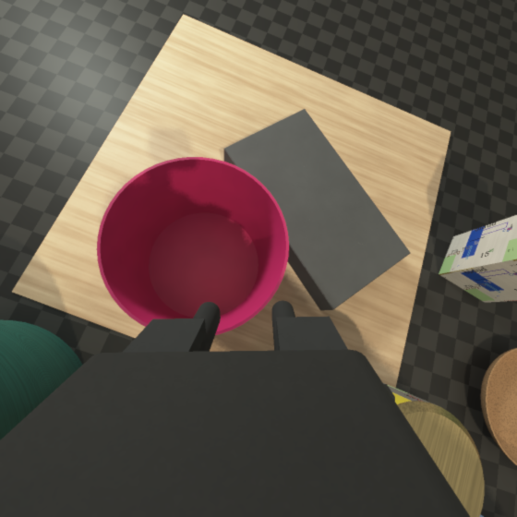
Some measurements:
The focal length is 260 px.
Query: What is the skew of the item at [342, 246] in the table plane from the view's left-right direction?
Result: about 57°
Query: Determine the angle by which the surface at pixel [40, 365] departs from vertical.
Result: about 2°
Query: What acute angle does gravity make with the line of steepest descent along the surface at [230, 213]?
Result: about 10°
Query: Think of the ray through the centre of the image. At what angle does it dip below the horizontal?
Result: about 76°
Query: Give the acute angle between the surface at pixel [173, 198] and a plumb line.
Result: about 8°
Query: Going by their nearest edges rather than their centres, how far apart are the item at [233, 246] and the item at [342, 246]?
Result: about 1.3 cm
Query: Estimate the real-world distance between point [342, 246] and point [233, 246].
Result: about 10.6 cm
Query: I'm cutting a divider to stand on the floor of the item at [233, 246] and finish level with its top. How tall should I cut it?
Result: about 7.9 cm
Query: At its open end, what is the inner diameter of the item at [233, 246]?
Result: about 12.4 cm
